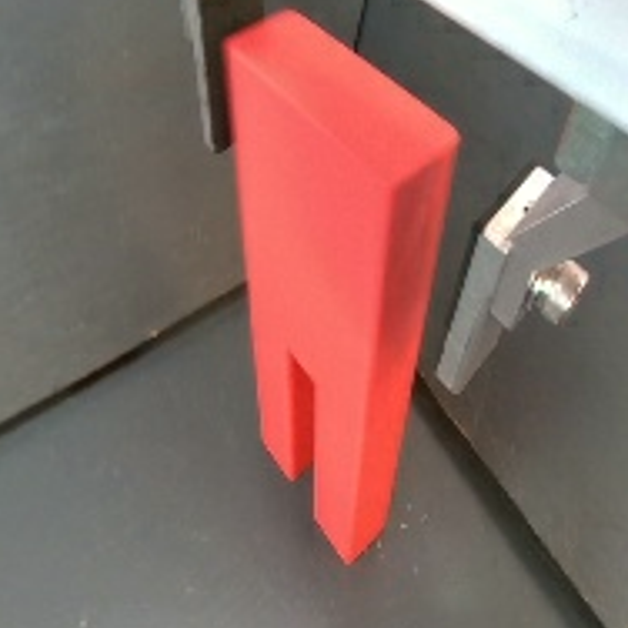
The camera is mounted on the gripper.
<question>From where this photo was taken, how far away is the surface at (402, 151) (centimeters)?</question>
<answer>11.7 centimeters</answer>
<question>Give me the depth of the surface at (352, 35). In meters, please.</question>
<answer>0.317 meters</answer>
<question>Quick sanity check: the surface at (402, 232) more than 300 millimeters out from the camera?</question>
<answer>Nope</answer>
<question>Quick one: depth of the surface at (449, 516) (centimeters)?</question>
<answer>23.5 centimeters</answer>
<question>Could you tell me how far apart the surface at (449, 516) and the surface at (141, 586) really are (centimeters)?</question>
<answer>13.7 centimeters</answer>
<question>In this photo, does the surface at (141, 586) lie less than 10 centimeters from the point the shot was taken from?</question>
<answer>Nope</answer>
